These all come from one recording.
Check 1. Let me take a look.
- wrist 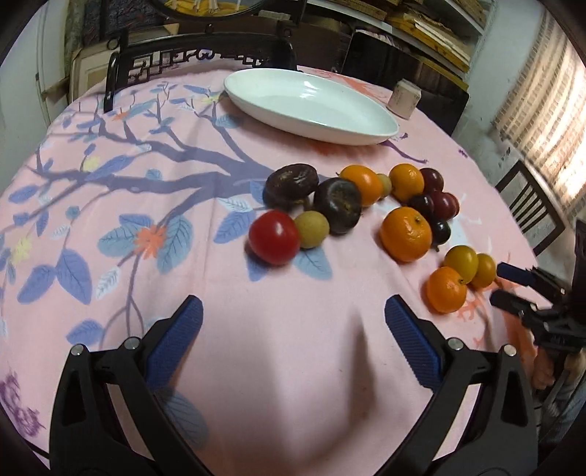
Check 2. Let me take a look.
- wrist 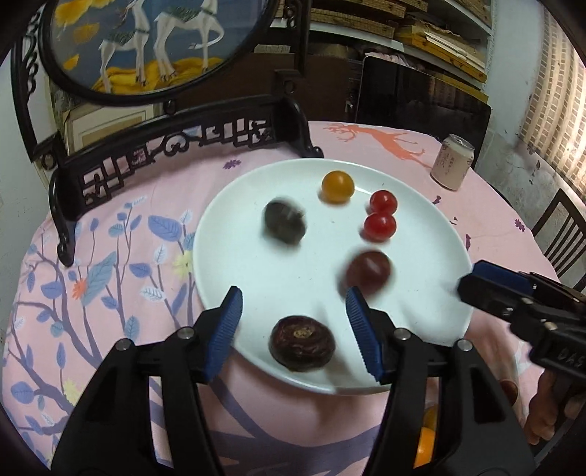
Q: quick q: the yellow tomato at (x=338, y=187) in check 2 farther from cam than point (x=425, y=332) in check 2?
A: Yes.
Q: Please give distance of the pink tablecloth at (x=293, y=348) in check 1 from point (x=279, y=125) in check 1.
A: Looks like 20.0 cm.
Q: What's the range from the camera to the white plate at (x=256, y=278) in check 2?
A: I'd estimate 18.0 cm.
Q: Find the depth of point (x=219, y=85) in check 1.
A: 30.3 cm, roughly.
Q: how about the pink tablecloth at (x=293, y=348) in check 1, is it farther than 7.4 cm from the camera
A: Yes.
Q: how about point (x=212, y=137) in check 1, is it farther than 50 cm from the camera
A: No.
